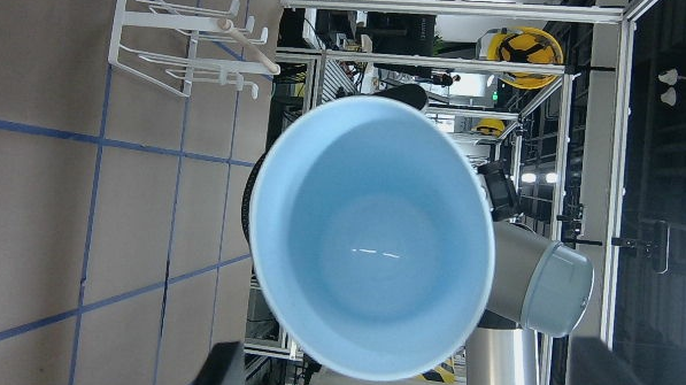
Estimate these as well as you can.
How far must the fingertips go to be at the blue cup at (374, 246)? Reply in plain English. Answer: Approximately 5.1 cm.
